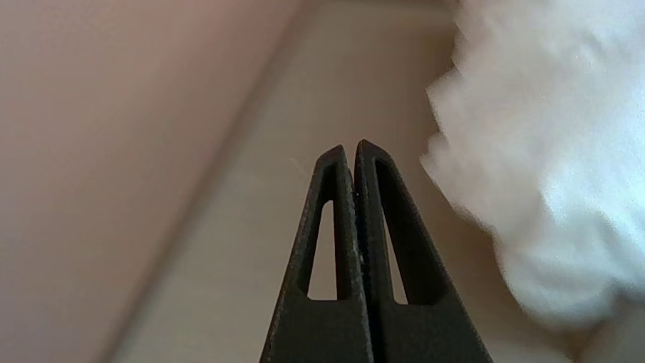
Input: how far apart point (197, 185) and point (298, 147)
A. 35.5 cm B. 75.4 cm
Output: A
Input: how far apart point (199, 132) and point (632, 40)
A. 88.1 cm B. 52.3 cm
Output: A
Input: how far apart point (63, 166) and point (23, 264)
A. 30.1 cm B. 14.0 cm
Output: B
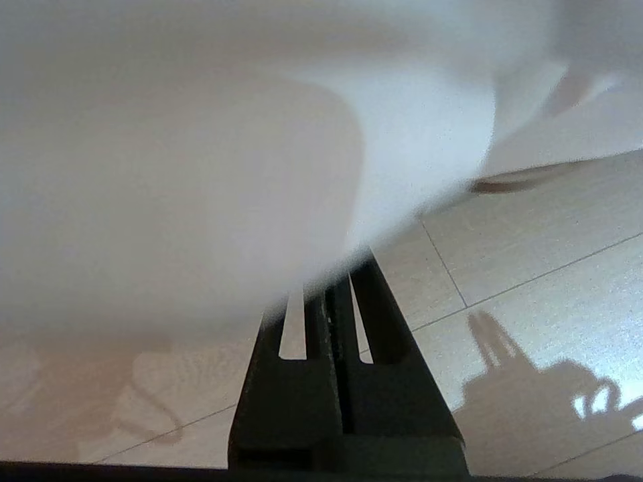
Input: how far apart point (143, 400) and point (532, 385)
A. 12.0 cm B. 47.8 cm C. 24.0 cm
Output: B
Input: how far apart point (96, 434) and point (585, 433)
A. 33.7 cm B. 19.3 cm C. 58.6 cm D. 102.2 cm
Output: C
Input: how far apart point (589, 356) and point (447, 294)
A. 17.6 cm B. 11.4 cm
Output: A
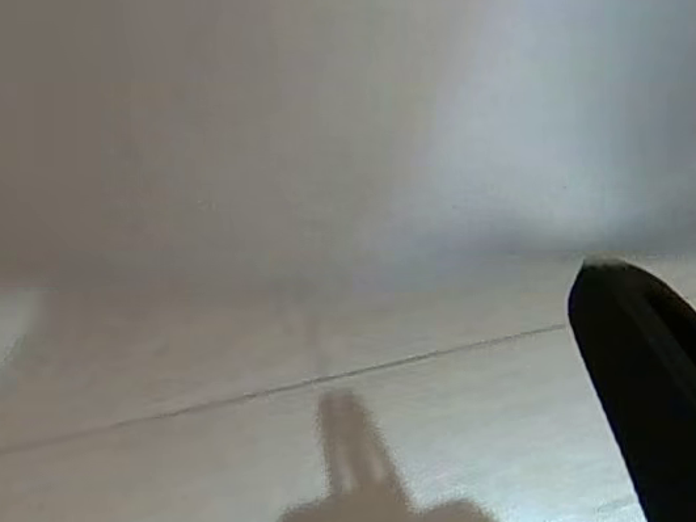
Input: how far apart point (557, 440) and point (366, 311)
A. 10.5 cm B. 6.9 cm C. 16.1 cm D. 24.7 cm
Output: C
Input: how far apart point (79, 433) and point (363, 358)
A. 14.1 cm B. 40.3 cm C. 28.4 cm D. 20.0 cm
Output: D
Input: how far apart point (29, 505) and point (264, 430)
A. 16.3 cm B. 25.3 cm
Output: A
